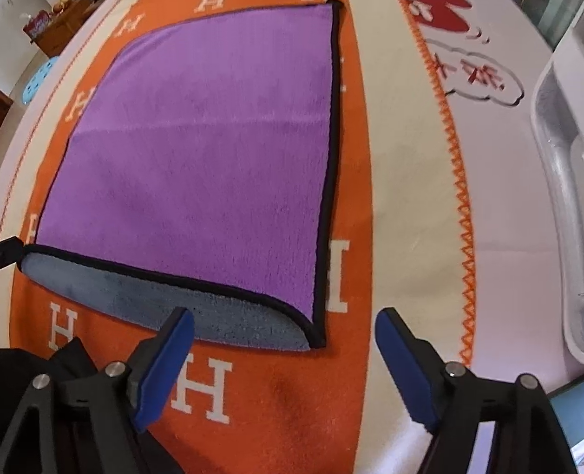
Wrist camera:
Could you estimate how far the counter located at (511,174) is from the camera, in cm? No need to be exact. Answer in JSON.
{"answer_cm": 18}
